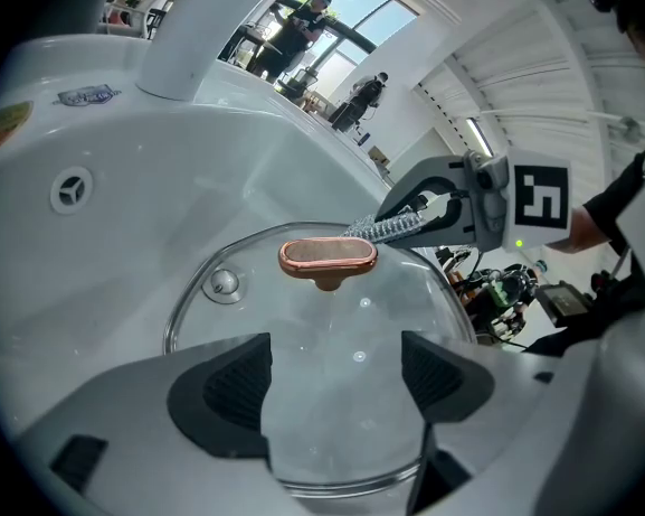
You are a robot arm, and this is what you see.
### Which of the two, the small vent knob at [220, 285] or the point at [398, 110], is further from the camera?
the point at [398, 110]

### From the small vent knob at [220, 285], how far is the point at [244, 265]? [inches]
about 1.9 inches

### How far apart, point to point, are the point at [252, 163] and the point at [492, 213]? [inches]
about 13.3 inches

